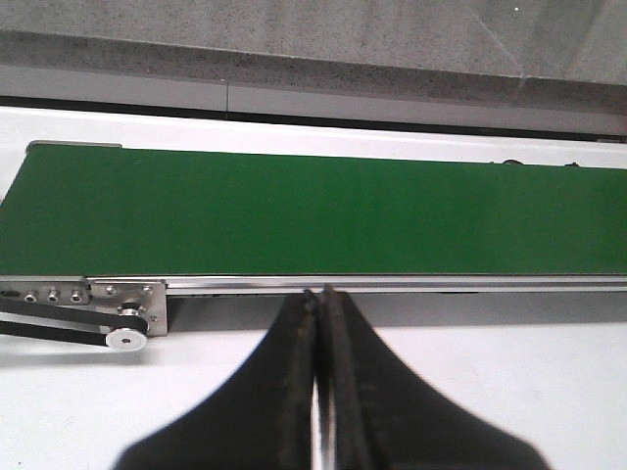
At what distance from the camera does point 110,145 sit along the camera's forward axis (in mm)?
440

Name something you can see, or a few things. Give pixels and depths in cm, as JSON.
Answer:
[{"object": "bare long green belt", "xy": [313, 210], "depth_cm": 41.7}]

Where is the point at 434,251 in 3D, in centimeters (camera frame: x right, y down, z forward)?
(10.0, 3.1, 40.0)

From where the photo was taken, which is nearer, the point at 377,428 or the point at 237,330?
the point at 377,428

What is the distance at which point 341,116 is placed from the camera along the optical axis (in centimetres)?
64.2

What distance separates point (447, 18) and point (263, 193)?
48.8 cm

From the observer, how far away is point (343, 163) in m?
0.470

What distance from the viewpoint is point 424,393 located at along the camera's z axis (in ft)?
0.242

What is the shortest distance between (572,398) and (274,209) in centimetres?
29.1

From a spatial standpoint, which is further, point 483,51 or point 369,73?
point 483,51

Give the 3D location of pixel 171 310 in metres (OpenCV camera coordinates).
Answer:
(-0.119, 0.082, 0.403)

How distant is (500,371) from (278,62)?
1.318 ft

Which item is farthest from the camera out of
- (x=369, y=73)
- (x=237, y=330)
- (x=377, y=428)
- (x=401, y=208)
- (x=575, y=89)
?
(x=575, y=89)

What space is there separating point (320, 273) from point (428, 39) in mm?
438

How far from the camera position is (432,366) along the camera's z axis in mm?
403

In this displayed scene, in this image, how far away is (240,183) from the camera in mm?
428

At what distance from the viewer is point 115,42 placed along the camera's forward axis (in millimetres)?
531

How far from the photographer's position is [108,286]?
338 millimetres
